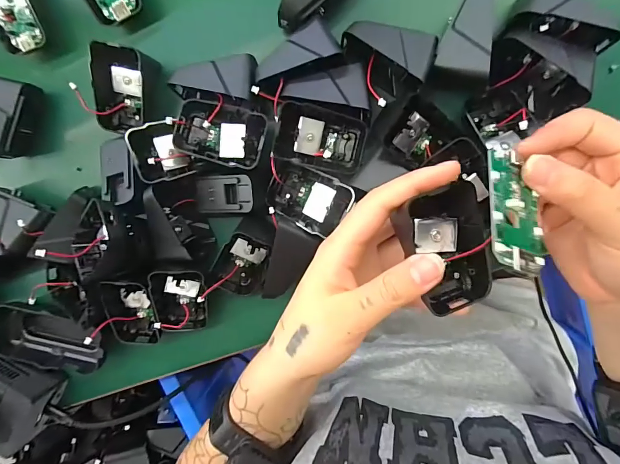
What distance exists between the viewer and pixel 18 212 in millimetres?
310

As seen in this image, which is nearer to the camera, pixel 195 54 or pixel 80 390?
pixel 195 54

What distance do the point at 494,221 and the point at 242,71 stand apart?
8.10 inches

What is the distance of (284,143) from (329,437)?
0.698 feet

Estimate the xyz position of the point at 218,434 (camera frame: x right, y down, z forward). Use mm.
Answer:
(-69, 151, 273)

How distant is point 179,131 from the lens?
27.9 centimetres

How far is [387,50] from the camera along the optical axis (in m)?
0.241

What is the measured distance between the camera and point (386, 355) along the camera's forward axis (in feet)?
1.033

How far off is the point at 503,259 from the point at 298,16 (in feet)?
0.690

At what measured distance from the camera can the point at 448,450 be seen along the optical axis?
0.729 ft

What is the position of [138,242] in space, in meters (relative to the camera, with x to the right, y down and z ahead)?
(-0.138, 0.008, 0.290)

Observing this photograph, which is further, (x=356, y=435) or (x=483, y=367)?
(x=483, y=367)

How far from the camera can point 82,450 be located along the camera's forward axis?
16.90 inches

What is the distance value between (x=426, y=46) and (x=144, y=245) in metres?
0.263

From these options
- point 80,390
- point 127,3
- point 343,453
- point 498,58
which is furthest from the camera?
point 80,390

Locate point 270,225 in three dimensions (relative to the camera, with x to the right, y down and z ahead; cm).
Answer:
(-3.2, -0.5, 28.5)

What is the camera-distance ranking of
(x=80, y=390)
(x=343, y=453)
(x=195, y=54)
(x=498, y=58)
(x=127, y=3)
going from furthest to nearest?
(x=80, y=390) > (x=195, y=54) > (x=127, y=3) > (x=498, y=58) > (x=343, y=453)

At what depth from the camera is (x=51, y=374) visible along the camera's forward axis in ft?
1.173

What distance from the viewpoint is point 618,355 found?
0.236 m

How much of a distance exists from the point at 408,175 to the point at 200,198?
183mm

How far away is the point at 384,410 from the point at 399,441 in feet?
0.106

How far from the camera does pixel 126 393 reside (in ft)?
1.424

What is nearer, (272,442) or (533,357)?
(272,442)
